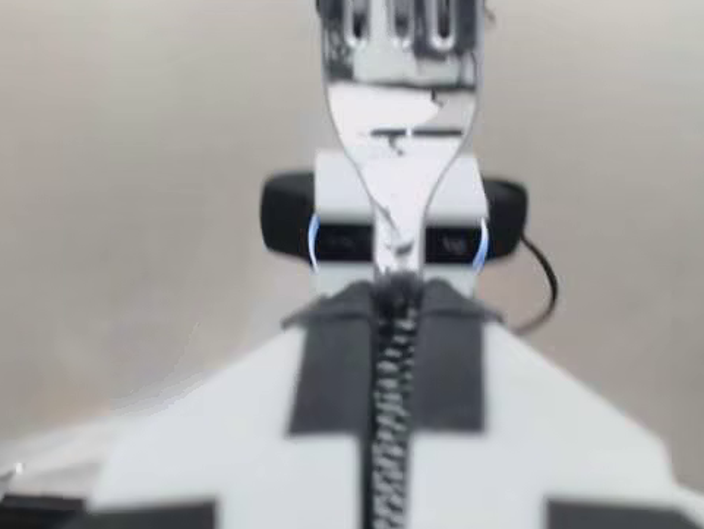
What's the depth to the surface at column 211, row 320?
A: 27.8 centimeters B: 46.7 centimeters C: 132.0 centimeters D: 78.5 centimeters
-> D
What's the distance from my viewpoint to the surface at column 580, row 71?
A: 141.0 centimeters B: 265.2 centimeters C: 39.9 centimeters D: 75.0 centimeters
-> D
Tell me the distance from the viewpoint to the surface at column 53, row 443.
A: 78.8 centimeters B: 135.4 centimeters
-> A
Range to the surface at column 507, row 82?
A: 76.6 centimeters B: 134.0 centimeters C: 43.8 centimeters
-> A
